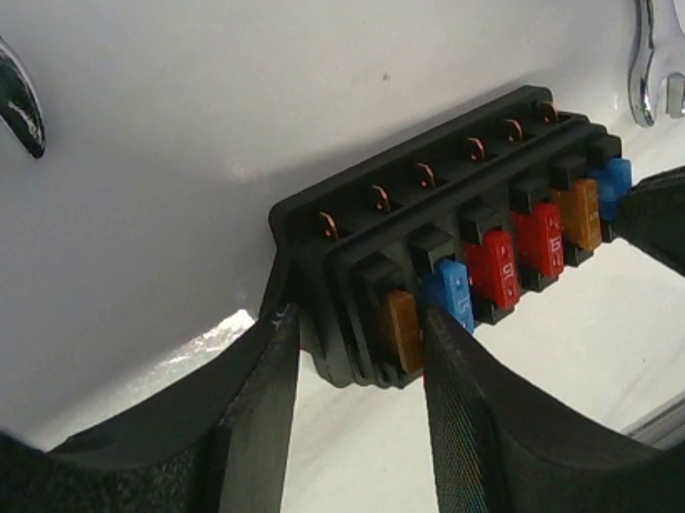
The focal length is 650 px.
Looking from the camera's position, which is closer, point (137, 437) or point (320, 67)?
point (137, 437)

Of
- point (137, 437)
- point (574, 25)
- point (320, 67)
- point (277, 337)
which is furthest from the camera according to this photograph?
point (574, 25)

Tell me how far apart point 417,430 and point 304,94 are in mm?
112

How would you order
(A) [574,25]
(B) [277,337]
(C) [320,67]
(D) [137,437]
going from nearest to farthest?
(D) [137,437], (B) [277,337], (C) [320,67], (A) [574,25]

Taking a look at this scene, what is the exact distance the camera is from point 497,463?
77mm

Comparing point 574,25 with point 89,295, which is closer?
point 89,295

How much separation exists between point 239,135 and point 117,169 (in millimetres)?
28

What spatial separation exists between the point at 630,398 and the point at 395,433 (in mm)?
133

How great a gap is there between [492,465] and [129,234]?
0.092m

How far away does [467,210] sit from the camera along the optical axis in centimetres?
15.5

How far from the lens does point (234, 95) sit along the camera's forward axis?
0.472 ft

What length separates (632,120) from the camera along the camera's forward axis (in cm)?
22.9

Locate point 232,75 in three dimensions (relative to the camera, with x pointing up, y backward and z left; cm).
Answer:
(4.0, -14.2, 2.4)

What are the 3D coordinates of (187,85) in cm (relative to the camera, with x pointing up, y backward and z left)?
(3.6, -13.7, 3.3)

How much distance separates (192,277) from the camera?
5.90 inches

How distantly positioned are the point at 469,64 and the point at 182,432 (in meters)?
0.137

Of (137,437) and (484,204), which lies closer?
(137,437)

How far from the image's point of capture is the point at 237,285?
0.157 metres

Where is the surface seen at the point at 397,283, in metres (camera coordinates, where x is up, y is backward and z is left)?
(-0.006, -0.144, -0.012)

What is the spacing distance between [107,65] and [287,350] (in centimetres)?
6.6

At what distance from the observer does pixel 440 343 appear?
0.397 feet

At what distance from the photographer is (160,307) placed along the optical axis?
14.7 centimetres

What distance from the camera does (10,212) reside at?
12.5 cm
